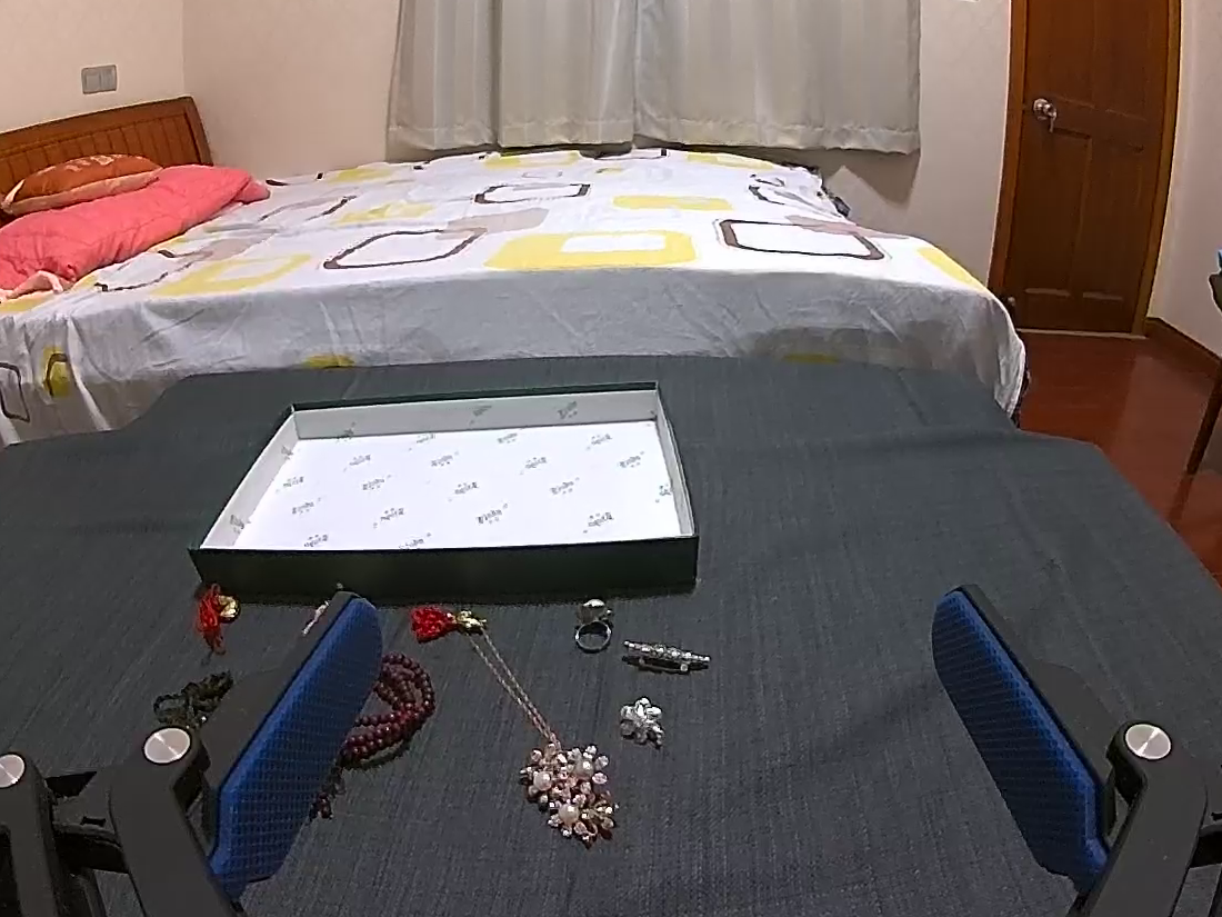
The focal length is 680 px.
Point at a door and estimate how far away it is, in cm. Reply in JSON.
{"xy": [1084, 76], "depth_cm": 184.9}
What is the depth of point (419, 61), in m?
1.836
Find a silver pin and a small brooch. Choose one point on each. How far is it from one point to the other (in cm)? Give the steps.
Silver pin: pixel (668, 653), depth ≈ 33.6 cm
Small brooch: pixel (640, 721), depth ≈ 29.7 cm
Difference in the image plane ≈ 2.5 cm
Depth difference = 33.6 − 29.7 = 3.9 cm
Distance = √(difference in the image plane² + depth difference²) = √(2.5² + 3.9²) = 4.6 cm
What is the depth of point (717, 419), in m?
0.598
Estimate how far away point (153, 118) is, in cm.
167.9
